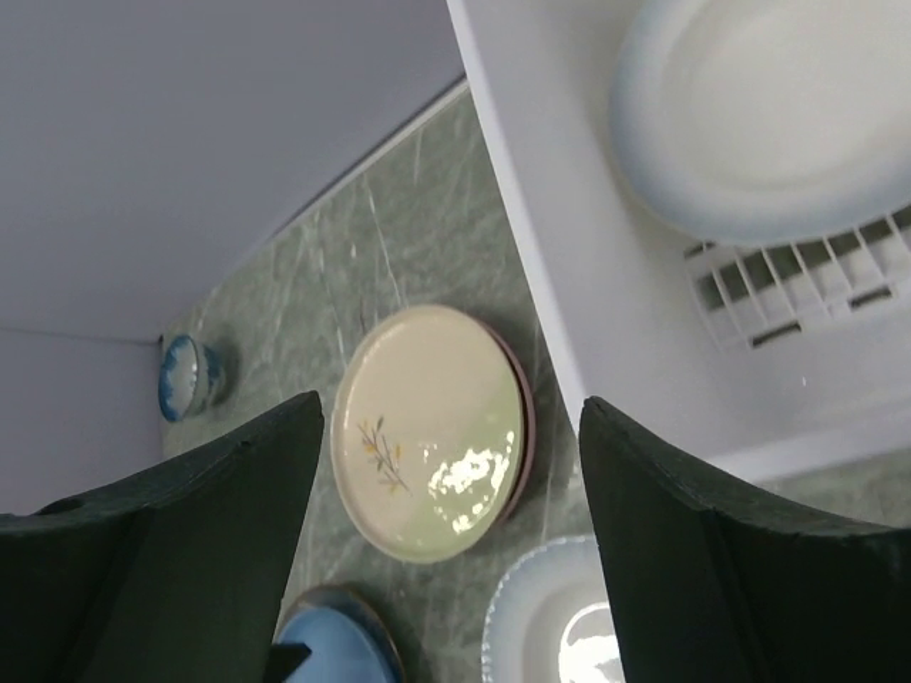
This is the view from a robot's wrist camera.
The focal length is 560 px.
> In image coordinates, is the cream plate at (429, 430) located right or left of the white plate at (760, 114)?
Left.
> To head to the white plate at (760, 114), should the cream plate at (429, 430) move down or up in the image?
Up.
